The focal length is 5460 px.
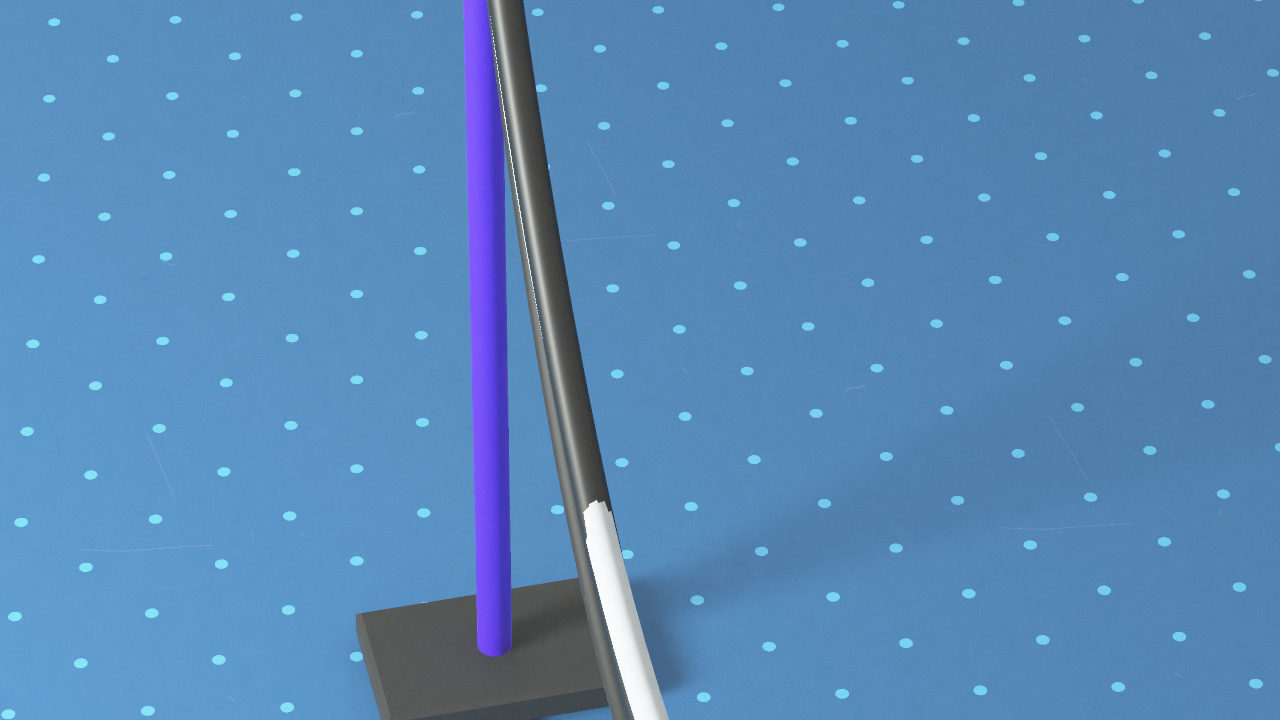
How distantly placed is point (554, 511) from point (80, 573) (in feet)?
0.633

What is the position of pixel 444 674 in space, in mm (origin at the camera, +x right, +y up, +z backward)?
(-76, -122, -2126)

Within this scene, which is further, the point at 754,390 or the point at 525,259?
the point at 754,390

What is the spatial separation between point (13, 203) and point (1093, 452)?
1.584ft

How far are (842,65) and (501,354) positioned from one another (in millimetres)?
445

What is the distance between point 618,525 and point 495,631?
0.347 feet

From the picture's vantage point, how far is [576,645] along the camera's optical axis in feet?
7.015

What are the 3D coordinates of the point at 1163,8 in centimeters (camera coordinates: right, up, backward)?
(23.6, 15.9, -246.4)

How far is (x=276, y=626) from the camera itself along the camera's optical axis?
216.7 cm

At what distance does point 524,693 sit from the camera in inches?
83.41

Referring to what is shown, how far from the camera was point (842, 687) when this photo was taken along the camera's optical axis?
214.3 centimetres

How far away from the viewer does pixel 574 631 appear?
2.144 metres

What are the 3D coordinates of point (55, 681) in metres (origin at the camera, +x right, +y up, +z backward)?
(-0.229, -0.126, -2.143)

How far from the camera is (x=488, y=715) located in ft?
6.952

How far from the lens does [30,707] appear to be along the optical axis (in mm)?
2133

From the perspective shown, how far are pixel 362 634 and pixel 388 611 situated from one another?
0.59 inches

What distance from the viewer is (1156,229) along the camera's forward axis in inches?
92.50

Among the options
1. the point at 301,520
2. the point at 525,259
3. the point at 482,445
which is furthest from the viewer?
the point at 301,520

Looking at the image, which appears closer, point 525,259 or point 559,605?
point 525,259

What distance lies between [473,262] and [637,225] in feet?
1.165

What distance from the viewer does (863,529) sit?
2210 millimetres

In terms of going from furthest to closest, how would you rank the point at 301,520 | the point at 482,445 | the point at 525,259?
1. the point at 301,520
2. the point at 482,445
3. the point at 525,259
